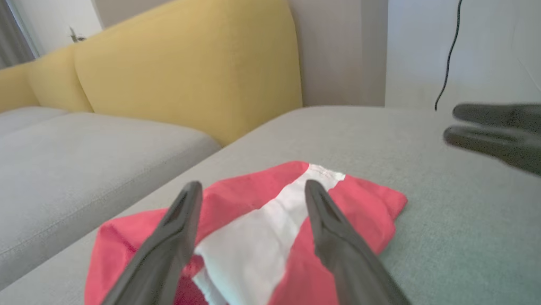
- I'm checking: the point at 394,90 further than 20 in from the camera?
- yes
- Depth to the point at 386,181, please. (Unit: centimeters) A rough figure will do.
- approx. 31 cm
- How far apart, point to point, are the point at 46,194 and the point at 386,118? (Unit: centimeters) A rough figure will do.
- approx. 67 cm
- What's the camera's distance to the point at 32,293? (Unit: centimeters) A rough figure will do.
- approx. 23 cm
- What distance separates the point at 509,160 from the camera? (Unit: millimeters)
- approx. 168 mm
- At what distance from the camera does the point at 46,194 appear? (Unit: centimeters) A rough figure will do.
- approx. 47 cm
